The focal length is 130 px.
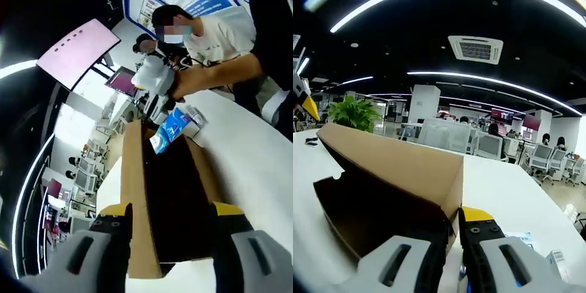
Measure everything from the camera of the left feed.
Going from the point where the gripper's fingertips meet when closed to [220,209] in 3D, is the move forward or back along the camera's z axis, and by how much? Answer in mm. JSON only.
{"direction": "back", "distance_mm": 43}

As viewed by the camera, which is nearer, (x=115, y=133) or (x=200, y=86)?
(x=200, y=86)

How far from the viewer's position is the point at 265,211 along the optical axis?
14.1 centimetres

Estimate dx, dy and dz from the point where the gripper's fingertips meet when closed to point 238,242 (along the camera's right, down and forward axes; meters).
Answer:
(0.027, 0.000, -0.082)

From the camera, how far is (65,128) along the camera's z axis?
176.21 inches

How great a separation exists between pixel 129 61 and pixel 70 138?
3.691 meters

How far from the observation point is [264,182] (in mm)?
168

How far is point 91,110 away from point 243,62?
15.908 feet

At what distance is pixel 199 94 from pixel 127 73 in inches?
26.33

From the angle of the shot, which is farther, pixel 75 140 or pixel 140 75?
pixel 75 140

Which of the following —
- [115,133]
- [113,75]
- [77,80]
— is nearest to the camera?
[77,80]

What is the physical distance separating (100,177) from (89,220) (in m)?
1.812

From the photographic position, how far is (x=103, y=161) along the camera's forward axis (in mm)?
4633

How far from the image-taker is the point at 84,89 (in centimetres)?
381.4

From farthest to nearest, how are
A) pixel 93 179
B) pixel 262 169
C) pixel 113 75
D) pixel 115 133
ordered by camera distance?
pixel 115 133
pixel 93 179
pixel 113 75
pixel 262 169

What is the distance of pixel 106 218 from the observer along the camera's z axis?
3.48 inches

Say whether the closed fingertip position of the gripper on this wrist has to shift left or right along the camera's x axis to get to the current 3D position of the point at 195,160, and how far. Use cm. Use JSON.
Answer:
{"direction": "right", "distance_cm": 8.2}

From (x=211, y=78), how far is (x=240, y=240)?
27.4cm

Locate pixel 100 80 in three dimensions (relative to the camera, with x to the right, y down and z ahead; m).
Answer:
(-1.604, -2.177, 3.737)

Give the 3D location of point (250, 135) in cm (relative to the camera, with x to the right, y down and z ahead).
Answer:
(24.5, -2.9, 23.3)

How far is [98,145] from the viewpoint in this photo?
4.712 metres

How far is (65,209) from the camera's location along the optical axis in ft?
11.046

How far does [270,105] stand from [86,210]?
14.751 feet

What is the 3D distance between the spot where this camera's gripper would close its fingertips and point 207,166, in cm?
21.0

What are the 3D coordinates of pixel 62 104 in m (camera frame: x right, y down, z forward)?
(-3.220, -1.558, 3.946)

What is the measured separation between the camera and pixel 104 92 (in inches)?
156.51

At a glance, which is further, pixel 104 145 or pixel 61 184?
pixel 104 145
